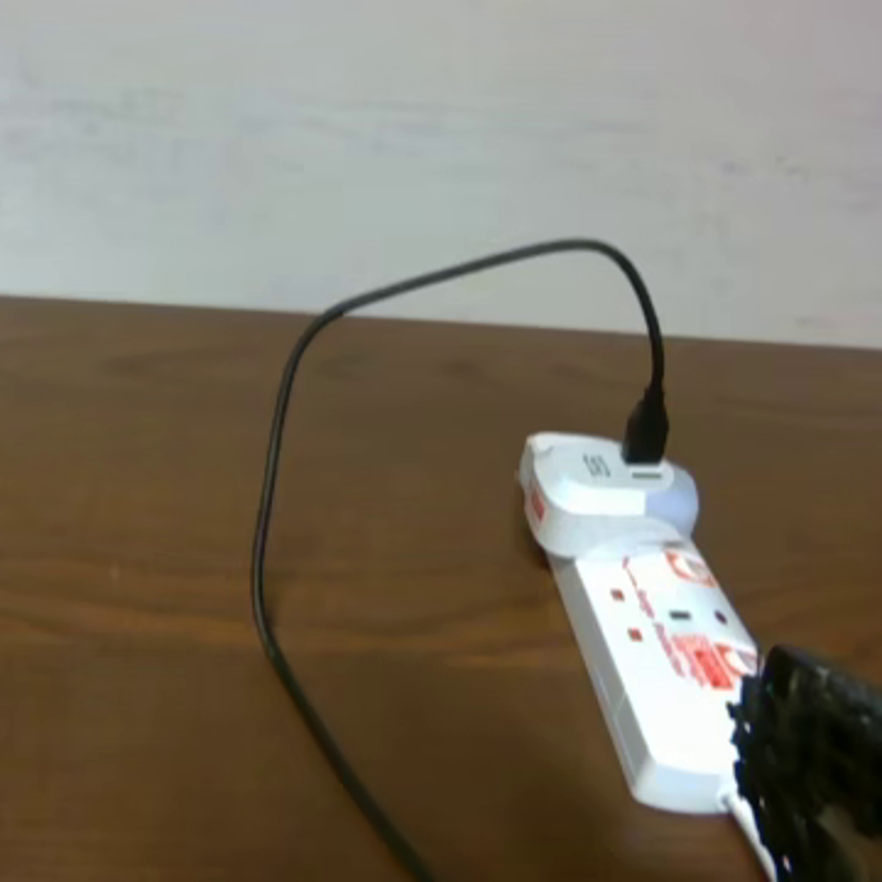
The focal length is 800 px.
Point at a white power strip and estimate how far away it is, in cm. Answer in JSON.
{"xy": [667, 645], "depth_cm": 30.1}
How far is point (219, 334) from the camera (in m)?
0.563
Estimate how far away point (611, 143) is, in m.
0.536
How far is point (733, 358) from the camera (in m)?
0.579
